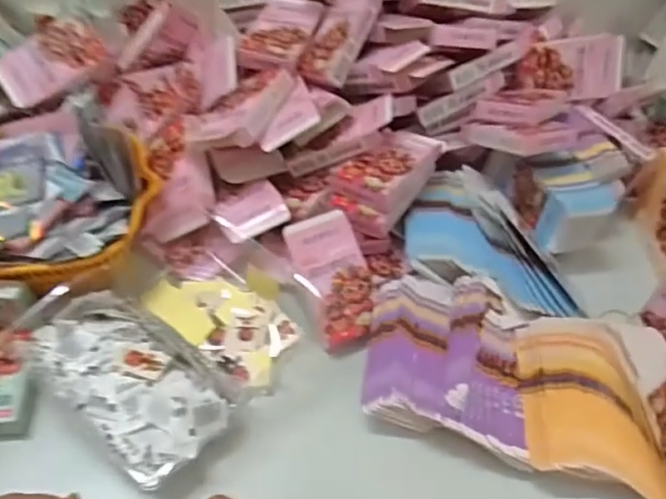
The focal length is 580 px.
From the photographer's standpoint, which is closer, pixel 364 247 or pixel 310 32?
pixel 364 247

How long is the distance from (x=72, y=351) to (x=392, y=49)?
1.421ft

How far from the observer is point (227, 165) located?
0.608 metres

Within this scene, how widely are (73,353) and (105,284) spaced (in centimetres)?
7.6

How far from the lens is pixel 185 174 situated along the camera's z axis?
592 mm

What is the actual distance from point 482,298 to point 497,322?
1.05 inches

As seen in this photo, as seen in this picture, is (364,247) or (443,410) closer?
(443,410)

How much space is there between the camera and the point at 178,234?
0.583 metres

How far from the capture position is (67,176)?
548mm

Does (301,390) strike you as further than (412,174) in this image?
No

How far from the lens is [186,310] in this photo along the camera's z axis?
22.22 inches

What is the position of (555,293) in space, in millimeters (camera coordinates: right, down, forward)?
(214, 42, 559)

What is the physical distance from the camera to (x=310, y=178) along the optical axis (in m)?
0.613

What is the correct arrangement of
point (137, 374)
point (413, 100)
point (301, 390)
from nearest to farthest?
point (137, 374) → point (301, 390) → point (413, 100)

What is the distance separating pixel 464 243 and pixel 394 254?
0.073 meters

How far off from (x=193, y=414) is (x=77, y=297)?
147 millimetres

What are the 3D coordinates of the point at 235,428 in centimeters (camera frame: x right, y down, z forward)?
(-8.4, 15.5, 49.7)

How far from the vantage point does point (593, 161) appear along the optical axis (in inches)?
25.27

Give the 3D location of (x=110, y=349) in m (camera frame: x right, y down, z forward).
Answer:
(-0.183, 0.083, 0.477)

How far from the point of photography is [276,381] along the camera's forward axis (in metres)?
0.519

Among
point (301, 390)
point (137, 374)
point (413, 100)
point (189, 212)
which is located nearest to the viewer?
point (137, 374)

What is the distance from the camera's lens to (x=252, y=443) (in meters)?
0.504

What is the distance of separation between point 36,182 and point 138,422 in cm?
23.8
